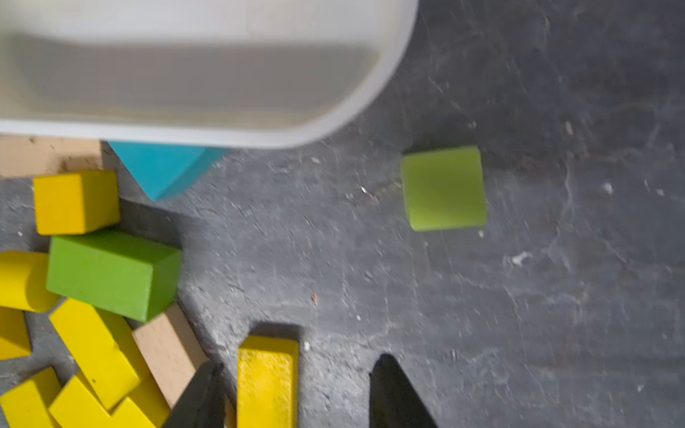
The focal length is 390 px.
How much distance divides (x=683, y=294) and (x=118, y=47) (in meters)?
0.301

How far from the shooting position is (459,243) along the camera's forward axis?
7.95 inches

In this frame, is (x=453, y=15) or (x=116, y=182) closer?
(x=453, y=15)

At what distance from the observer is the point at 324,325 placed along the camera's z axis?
213 mm

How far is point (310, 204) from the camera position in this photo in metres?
0.205

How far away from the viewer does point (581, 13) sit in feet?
0.601

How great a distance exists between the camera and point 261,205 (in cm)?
20.7

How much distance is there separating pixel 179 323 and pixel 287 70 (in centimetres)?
14.1

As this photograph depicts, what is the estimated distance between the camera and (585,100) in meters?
0.188

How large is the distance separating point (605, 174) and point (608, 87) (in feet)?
0.119

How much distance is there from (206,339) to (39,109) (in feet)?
0.510

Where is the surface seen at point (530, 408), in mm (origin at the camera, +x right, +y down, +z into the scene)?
(88, 86, 211)

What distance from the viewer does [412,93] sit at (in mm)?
193

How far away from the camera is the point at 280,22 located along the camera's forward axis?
0.623ft

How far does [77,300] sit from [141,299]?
0.037 m

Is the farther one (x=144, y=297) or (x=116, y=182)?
(x=116, y=182)

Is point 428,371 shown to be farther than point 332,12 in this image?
Yes

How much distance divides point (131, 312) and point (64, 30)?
15.6cm

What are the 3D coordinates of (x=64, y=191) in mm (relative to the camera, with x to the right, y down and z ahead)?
(-144, -11, 184)

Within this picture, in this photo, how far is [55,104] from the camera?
0.655 ft

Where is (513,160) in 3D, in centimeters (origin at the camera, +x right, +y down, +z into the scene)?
(7.9, -2.5, 19.4)
